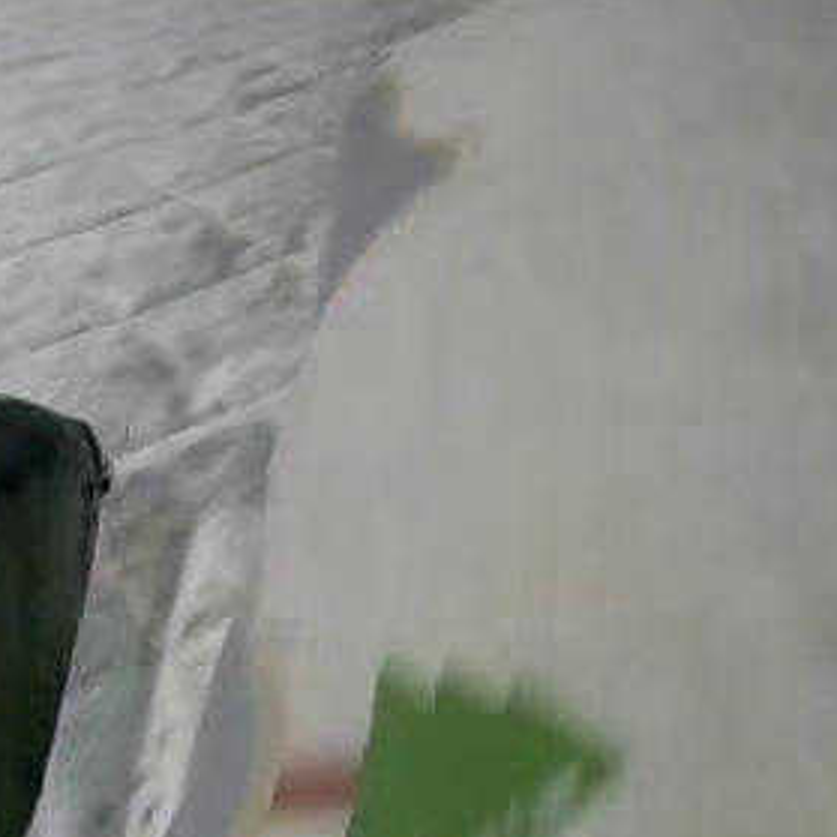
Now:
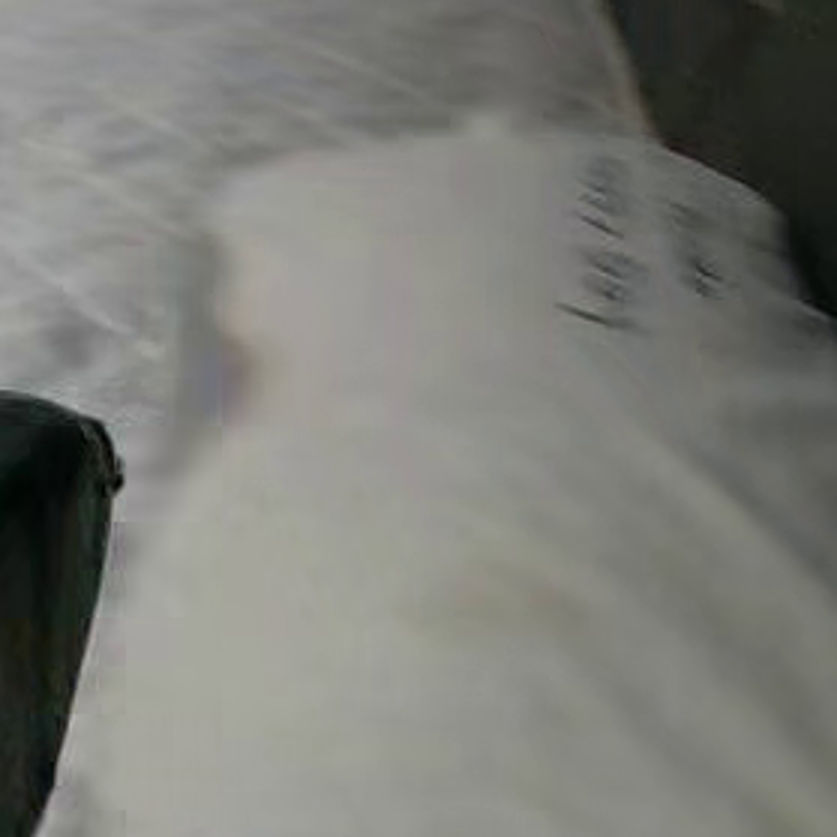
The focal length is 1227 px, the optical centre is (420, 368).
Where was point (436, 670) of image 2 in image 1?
[761, 412]
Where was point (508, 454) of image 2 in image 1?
[814, 182]
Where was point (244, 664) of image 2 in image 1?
[470, 412]
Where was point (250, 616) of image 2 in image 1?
[473, 356]
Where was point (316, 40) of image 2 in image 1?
out of view
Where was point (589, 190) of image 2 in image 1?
out of view
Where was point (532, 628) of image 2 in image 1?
out of view
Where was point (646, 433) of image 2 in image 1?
out of view
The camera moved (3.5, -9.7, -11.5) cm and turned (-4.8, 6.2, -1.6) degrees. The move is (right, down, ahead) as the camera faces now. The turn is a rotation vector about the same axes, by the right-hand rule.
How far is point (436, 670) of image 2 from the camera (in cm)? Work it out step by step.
Match in image 1: (761, 412)
Lens distortion: small
Corrected for the turn = (761, 412) rotated by (4.8, -6.2, 1.6) degrees = (622, 317)
Shift in y = 317 − 670 = -353 px
Pixels from centre = 317 − 368 = -51 px
Depth = (focal length × move down − pixels from centre × move ahead) / shift = (1227 × (-9.7) − (-51) × (-11.5)) / (-353) = (-11901.9 − 586.5) / (-353) = -12488.4 / (-353) = 35.4 cm
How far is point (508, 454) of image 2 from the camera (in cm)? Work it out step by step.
Match in image 1: (814, 182)
Lens distortion: small
Corrected for the turn = (814, 182) rotated by (4.8, -6.2, 1.6) degrees = (683, 91)
Shift in y = 91 − 454 = -363 px
Pixels from centre = 91 − 368 = -277 px
Depth = (focal length × move down − pixels from centre × move ahead) / shift = (1227 × (-9.7) − (-277) × (-11.5)) / (-363) = (-11901.9 − 3185.5) / (-363) = -15087.4 / (-363) = 41.6 cm
